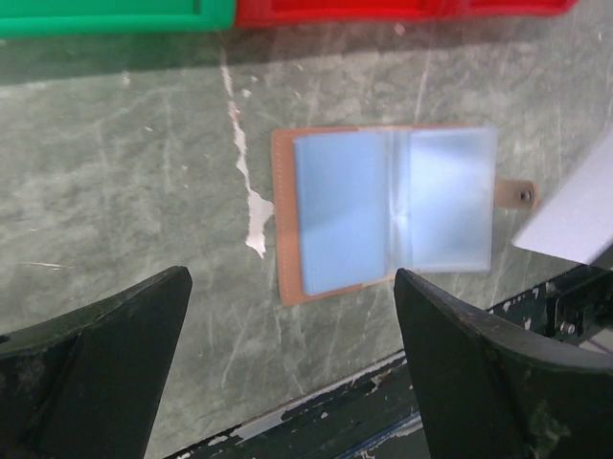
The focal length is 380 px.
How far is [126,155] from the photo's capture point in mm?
181

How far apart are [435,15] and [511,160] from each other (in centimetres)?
15.0

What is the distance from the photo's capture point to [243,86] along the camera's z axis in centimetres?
20.0

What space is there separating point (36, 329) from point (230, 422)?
0.583 ft

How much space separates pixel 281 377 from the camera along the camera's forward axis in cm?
24.2

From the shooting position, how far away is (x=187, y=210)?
0.20 meters

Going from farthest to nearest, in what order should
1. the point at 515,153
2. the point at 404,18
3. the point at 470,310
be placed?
the point at 515,153 → the point at 404,18 → the point at 470,310

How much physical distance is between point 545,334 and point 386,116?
0.28 meters

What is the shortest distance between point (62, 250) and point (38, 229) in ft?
0.04

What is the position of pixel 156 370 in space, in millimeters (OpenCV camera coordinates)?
(-47, 44, 118)

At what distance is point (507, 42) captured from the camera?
279 millimetres

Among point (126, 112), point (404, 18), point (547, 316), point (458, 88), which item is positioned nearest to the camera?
point (126, 112)

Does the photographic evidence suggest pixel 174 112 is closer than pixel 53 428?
No

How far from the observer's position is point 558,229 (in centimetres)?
14.5

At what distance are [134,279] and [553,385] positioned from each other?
185 mm

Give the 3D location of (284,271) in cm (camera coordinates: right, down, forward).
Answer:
(-1.2, 2.3, 22.5)

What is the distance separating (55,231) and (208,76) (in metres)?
0.11

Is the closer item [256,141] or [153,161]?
[153,161]

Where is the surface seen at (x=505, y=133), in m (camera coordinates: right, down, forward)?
(0.158, -0.078, 0.295)

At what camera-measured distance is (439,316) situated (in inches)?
4.20

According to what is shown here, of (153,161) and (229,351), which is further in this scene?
(229,351)

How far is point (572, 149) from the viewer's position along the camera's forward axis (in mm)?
336

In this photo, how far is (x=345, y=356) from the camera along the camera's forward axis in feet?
0.86
